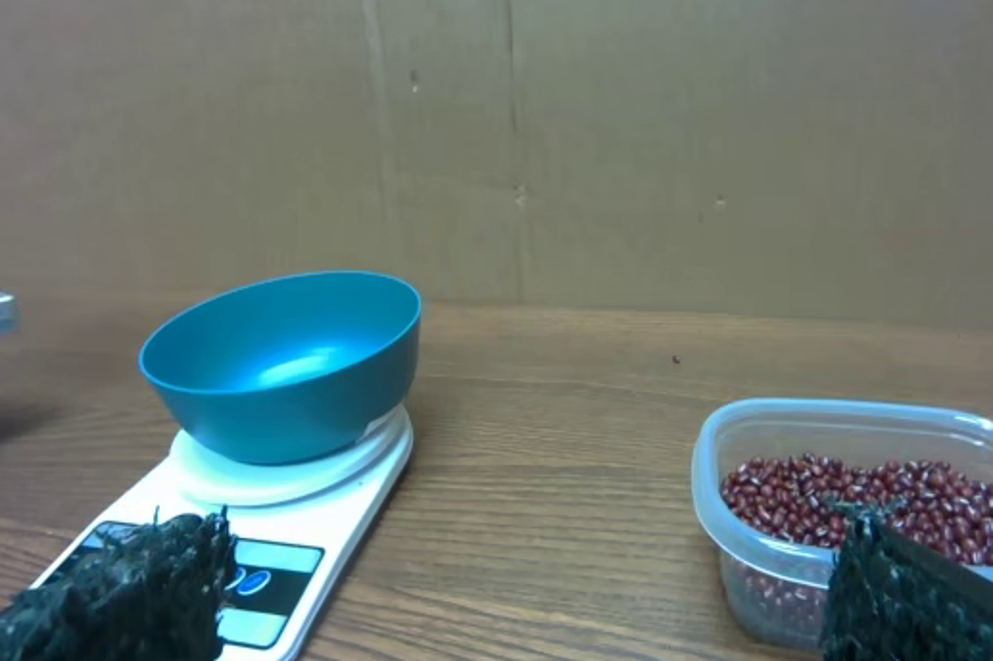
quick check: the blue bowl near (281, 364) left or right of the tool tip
To line up with the blue bowl near (281, 364), the gripper must shift left.
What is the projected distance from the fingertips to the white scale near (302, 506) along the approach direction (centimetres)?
The remaining forward travel before the fingers are even with the white scale near (302, 506) is 20.2 cm.
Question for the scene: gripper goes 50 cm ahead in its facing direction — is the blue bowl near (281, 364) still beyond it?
nope
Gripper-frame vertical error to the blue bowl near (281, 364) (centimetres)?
The TCP, moving up or down in the gripper frame to center on the blue bowl near (281, 364), needs to go 14.6 cm down.
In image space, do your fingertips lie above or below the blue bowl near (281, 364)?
The fingertips appear below the blue bowl near (281, 364) in the picture.
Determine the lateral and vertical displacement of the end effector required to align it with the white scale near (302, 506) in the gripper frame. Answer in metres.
Aligning the claw with the white scale near (302, 506) in the gripper's own frame takes 0.134 m left and 0.170 m down.
